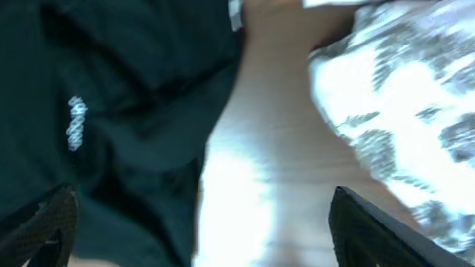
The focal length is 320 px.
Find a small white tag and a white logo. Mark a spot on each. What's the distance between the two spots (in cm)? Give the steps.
Small white tag: at (235, 0), depth ≈ 27.8 cm
White logo: at (79, 108), depth ≈ 33.3 cm
Offset across the image ≈ 18.4 cm
Depth offset = 33.3 − 27.8 = 5.5 cm
Straight-line distance = √(offset across the image² + depth offset²) = √(18.4² + 5.5²) = 19.2 cm
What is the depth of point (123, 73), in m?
0.32
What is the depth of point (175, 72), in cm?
30.3
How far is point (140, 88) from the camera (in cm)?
31.4
